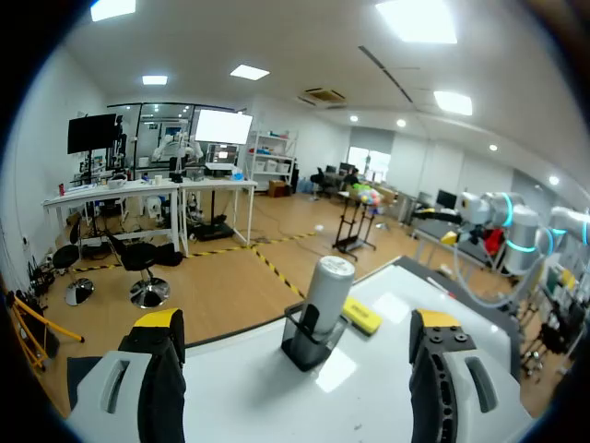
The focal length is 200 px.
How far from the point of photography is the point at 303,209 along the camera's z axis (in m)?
4.076

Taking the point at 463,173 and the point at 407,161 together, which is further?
the point at 407,161

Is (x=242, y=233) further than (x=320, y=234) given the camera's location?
No

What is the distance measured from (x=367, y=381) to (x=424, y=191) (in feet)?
15.657

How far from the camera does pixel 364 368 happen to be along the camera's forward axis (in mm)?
273

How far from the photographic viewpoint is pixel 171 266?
5.047 feet

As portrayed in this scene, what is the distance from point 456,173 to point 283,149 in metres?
4.384

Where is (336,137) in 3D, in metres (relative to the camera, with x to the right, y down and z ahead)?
(1.115, -2.730, 5.332)

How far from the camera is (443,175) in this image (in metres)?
3.474

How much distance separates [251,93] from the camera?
3.897 meters

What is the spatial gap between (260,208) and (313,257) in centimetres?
177.7

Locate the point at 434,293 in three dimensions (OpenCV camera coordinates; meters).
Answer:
(0.462, 0.222, 0.527)

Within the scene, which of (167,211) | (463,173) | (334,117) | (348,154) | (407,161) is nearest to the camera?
(167,211)

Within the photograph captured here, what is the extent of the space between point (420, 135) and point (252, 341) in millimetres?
5271

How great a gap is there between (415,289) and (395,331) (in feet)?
0.777

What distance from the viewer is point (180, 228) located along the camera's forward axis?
2083mm

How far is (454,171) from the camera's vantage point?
3254 mm

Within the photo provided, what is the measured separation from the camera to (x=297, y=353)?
0.850 feet

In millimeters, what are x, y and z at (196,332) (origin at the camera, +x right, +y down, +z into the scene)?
(-665, 675, 1007)

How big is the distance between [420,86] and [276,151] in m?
3.761

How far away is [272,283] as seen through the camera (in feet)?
5.503

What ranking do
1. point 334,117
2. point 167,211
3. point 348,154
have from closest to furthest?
1. point 167,211
2. point 334,117
3. point 348,154

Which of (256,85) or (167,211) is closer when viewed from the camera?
(167,211)
